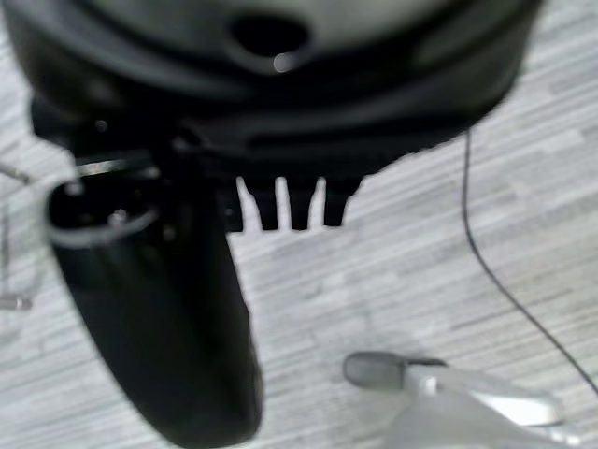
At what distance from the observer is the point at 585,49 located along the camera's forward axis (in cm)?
54.4

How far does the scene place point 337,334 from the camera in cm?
59.6

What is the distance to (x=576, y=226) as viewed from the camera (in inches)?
19.59

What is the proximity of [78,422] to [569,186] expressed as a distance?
1.319 metres

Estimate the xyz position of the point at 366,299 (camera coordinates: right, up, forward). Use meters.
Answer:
(0.146, -0.139, 0.590)

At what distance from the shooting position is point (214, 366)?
0.215 ft

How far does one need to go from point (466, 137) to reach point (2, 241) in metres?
1.627

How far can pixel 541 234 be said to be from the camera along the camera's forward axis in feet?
1.681

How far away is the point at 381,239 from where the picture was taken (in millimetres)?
604

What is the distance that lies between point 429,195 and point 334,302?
0.997 feet

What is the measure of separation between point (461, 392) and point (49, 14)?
0.969 feet

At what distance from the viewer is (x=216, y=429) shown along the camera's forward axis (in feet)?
0.239

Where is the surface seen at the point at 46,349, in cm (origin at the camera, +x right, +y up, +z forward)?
(-80.8, -37.1, 89.5)

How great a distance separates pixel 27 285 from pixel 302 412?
3.499ft

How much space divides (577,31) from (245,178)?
861 millimetres

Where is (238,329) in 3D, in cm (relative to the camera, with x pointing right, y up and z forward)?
(-1.5, -2.4, 7.1)

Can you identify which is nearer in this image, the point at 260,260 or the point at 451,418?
the point at 451,418

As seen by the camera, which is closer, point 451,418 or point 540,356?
point 451,418

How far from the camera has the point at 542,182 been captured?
20.74 inches

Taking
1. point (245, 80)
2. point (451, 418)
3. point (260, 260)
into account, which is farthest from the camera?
point (260, 260)

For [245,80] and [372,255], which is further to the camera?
[372,255]

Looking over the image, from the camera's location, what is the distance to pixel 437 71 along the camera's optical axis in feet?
0.157

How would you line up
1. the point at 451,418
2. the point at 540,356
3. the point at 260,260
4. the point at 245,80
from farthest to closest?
the point at 260,260
the point at 540,356
the point at 451,418
the point at 245,80
